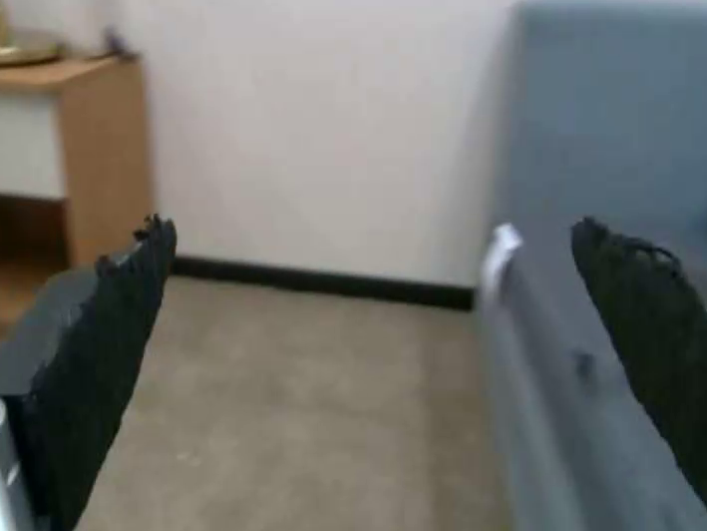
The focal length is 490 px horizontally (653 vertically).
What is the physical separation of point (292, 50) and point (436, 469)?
2.389ft

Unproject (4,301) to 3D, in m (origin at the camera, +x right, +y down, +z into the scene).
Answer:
(-0.755, 0.059, 1.019)

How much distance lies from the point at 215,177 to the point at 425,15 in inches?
22.58

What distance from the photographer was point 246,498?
788 mm

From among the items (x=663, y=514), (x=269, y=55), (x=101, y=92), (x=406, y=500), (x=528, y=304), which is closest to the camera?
(x=663, y=514)

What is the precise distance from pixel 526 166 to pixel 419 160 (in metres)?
0.262

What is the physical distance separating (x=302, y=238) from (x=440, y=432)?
1.656ft

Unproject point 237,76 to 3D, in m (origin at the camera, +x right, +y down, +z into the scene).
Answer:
(-0.271, -0.331, 1.112)

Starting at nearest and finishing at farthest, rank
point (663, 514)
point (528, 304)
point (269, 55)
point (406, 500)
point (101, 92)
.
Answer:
point (663, 514) < point (528, 304) < point (406, 500) < point (101, 92) < point (269, 55)

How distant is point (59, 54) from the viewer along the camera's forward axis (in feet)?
3.125

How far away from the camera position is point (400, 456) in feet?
2.893

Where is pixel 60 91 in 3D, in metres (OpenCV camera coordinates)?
(-0.518, -0.231, 0.826)

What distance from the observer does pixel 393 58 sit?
1.077 meters

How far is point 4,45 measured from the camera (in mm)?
884

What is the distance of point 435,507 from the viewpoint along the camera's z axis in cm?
80.8

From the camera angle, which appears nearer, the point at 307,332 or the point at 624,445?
the point at 624,445

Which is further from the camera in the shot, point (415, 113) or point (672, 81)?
point (415, 113)

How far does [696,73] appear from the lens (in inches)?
34.81

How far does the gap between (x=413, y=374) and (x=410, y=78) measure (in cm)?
49.3

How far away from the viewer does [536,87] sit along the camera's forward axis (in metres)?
0.941

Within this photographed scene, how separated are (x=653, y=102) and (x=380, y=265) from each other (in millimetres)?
634

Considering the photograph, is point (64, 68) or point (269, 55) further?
point (269, 55)

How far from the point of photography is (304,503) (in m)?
0.792
